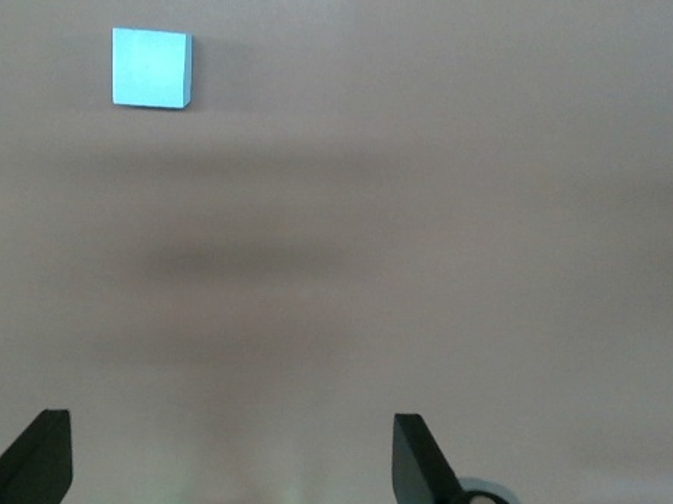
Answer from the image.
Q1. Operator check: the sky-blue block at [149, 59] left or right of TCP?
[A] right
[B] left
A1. [B] left

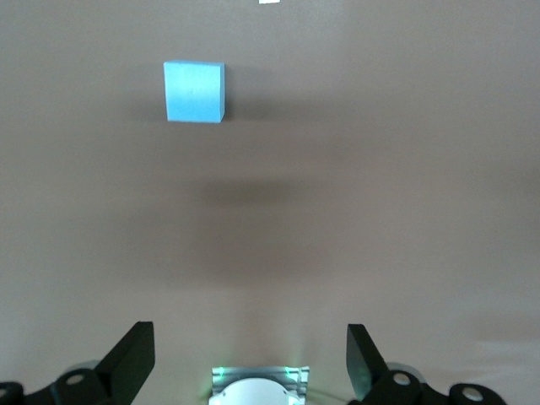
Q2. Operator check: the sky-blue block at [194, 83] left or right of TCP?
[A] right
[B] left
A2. [B] left

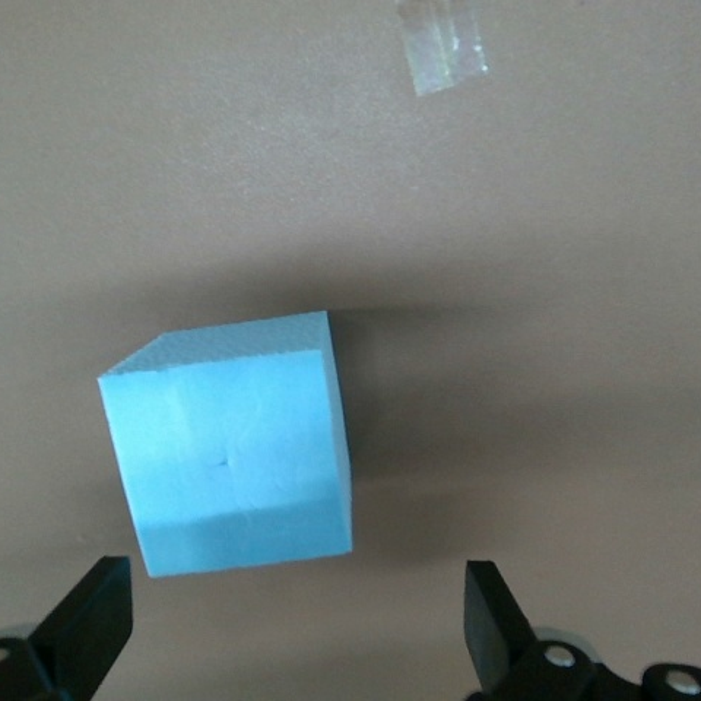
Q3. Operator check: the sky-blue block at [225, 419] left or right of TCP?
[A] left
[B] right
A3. [A] left

